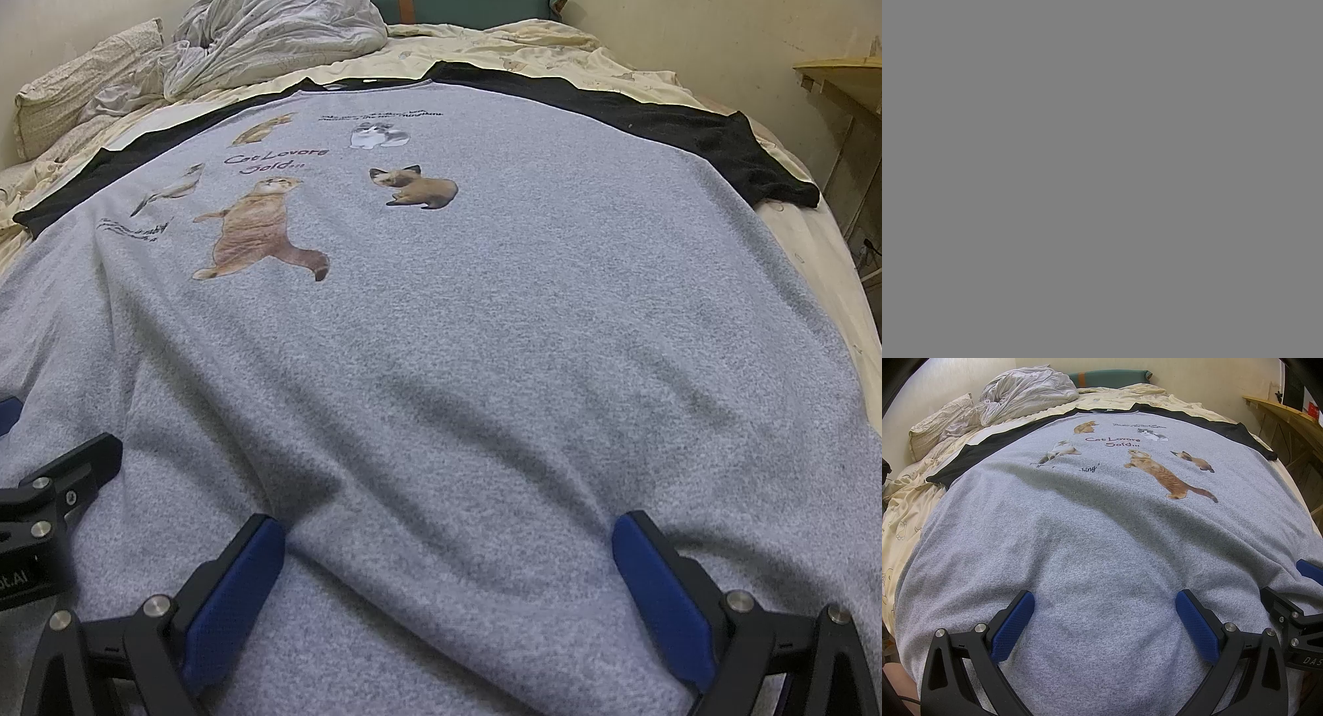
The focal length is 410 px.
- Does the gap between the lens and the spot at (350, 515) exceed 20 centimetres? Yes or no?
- No
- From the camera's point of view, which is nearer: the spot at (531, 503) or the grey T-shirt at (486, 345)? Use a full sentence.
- Out of the spot at (531, 503) and the grey T-shirt at (486, 345), closest to the camera is the spot at (531, 503).
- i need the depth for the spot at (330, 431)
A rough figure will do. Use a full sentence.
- The camera sees the spot at (330, 431) at a depth of 11 centimetres.
